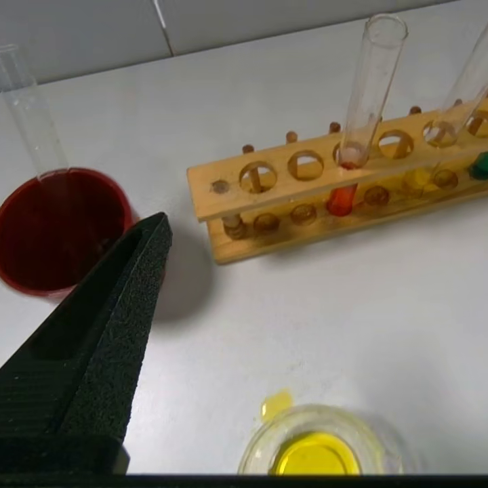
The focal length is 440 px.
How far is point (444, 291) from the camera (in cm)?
33.3
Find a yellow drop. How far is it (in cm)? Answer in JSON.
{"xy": [275, 403], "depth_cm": 30.1}
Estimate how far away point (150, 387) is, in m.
0.306
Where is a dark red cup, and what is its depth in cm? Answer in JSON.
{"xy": [55, 230], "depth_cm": 29.3}
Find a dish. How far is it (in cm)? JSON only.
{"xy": [316, 447], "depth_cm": 28.7}
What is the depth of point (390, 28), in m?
0.182
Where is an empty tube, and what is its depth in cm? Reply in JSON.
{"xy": [28, 108], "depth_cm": 39.1}
